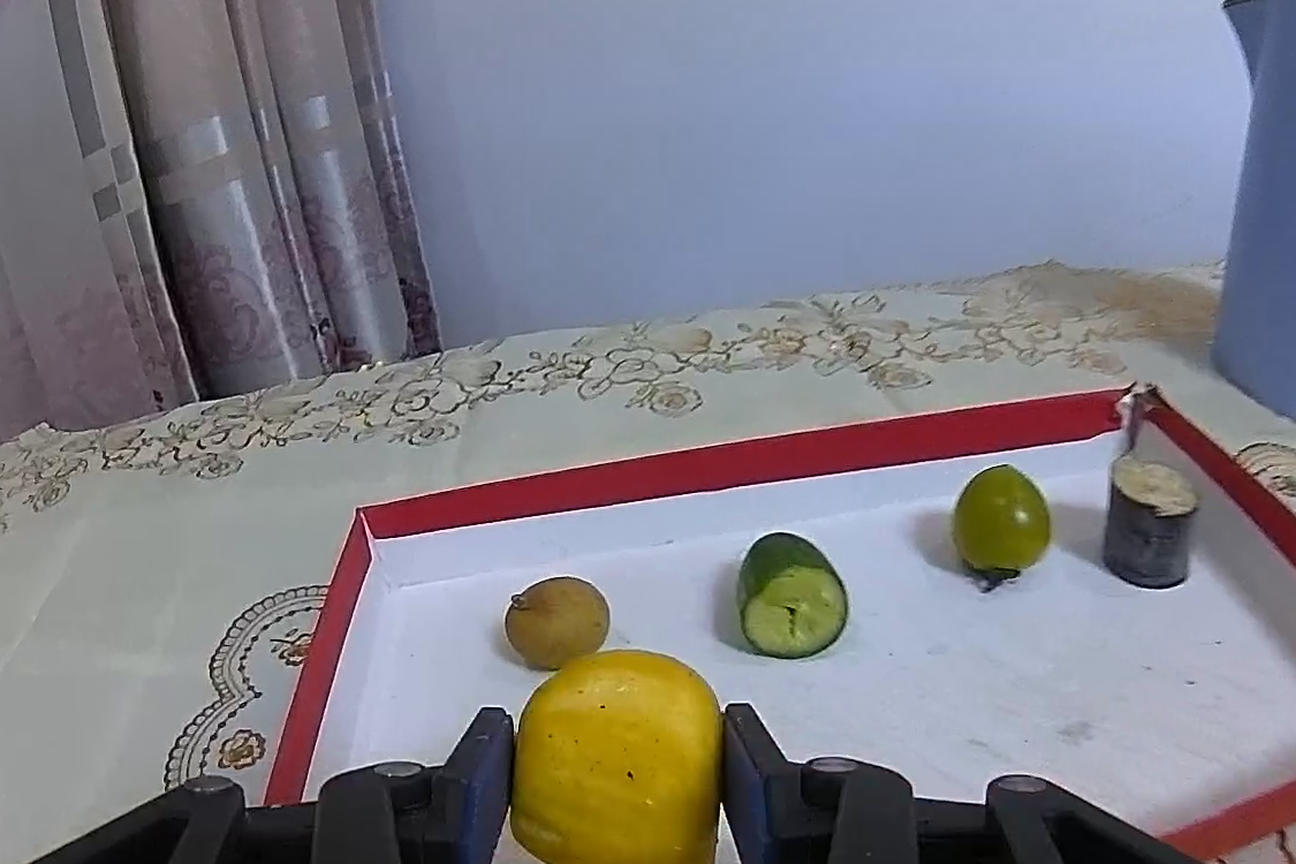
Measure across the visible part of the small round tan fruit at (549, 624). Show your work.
Actual span ≈ 3.2 cm
Edges: (509, 643), (604, 599)
Span in pixels = √((604 - 509)² + (643 - 599)²) = 105 px
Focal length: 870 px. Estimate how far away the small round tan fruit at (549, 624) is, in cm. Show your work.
Distance = focal length × actual span / span in pixels = 870 × 3.2 / 105 = 26.5 cm
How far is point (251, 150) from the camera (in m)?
0.75
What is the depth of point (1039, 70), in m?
0.84
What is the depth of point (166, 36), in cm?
62.7
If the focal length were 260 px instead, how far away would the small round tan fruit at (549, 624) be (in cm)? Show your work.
Distance = focal length × actual span / span in pixels = 260 × 3.2 / 105 = 7.9 cm
